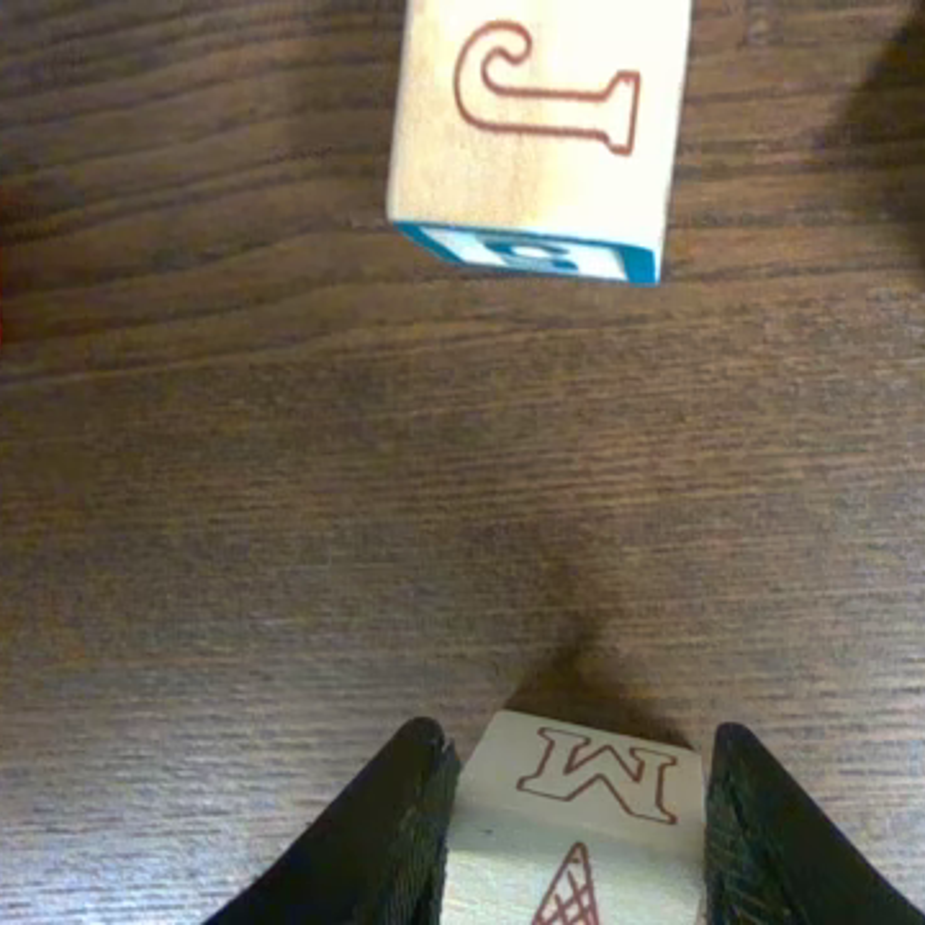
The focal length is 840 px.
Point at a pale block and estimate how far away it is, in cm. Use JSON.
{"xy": [540, 78], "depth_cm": 8.8}
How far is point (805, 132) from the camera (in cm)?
11.5
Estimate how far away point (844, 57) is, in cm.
11.4
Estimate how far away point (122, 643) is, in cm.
13.2
